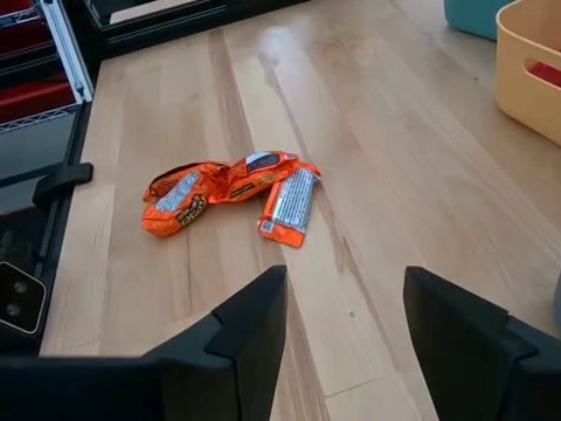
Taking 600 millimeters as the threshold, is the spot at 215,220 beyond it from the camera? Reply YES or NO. NO
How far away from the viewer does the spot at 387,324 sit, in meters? 0.234 meters.
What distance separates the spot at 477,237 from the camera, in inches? About 10.1 inches from the camera.
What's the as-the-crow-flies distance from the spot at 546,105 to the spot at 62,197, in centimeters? roughly 44.2 centimeters
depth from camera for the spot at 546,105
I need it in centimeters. Around 27.5 centimeters.
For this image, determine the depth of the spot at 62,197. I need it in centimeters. Around 39.5 centimeters.
